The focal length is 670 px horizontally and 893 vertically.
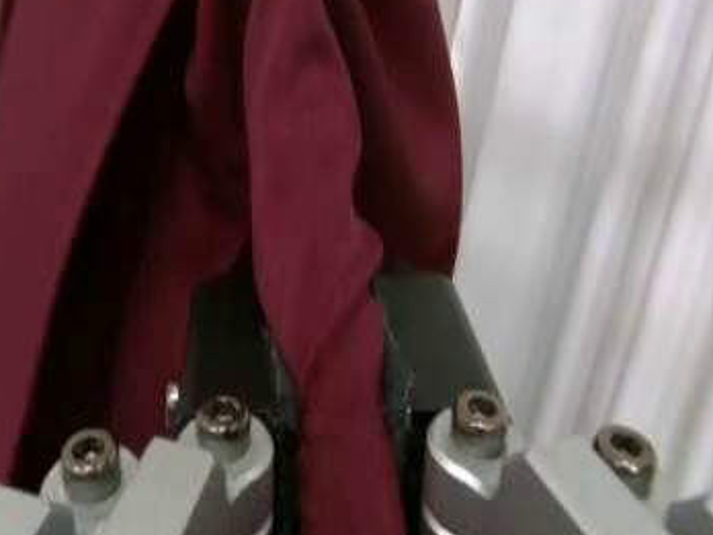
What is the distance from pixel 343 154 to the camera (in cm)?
11.2

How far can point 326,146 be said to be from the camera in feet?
0.365

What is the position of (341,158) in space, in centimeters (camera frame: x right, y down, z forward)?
(-0.3, -1.4, 11.2)

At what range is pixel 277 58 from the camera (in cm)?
11.1

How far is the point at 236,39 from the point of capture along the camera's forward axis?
12.3 cm

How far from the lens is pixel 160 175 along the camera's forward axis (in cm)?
13.9

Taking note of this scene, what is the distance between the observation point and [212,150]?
133 mm

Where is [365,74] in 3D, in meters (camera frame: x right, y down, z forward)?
(0.001, -0.027, 0.128)

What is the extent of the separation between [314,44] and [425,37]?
0.038 meters

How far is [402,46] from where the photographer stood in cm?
13.9

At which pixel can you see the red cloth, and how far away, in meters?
[294,87], 0.111 meters

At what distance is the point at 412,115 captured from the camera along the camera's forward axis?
14.4 cm

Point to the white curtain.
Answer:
[703, 87]
